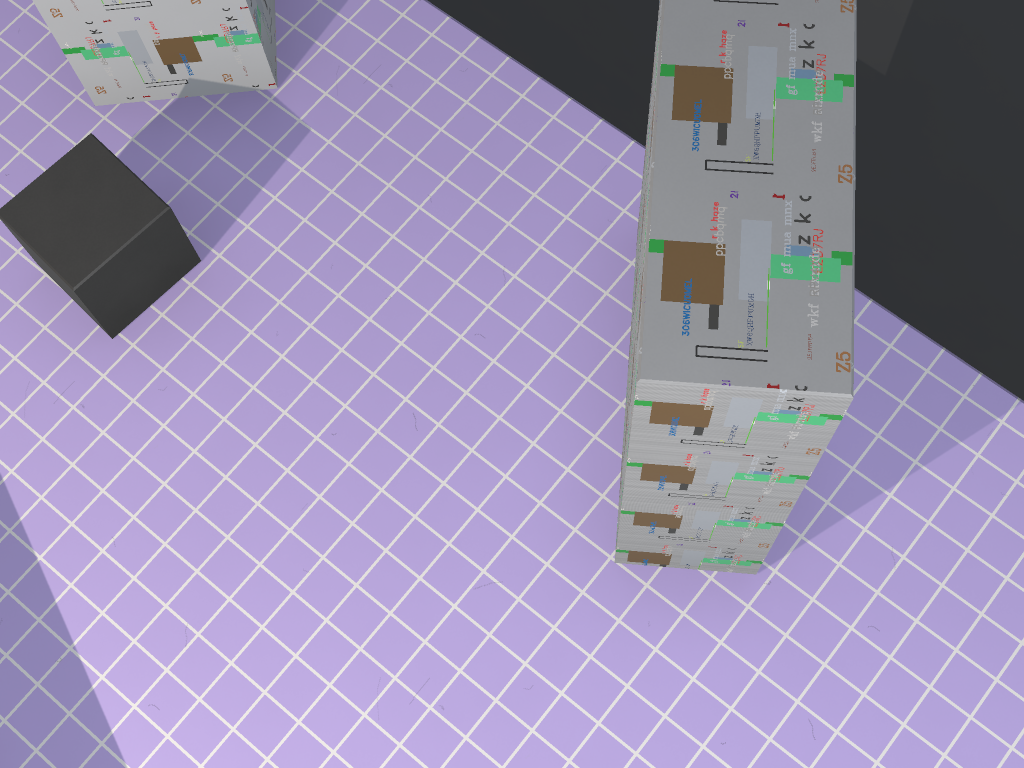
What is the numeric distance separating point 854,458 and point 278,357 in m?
0.251

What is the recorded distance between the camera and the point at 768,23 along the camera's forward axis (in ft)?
1.348

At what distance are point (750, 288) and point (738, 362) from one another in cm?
2.2

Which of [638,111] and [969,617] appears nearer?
[969,617]

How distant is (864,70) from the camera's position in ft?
2.493

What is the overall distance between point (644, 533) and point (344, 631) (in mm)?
134

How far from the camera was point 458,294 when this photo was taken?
2.019 ft

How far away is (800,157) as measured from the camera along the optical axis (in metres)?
0.395

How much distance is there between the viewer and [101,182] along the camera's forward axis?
582mm

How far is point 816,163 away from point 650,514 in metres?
0.154

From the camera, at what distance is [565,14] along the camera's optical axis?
93.2cm

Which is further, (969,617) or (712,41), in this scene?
(969,617)

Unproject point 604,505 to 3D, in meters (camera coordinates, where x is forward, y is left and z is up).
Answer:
(0.578, -0.039, -0.051)

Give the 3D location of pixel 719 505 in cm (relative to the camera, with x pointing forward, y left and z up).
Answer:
(47.6, -7.1, -4.2)

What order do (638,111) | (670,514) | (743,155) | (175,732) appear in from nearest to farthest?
(743,155) < (670,514) < (175,732) < (638,111)

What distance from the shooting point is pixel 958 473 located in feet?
1.893

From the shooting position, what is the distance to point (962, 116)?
0.734 meters
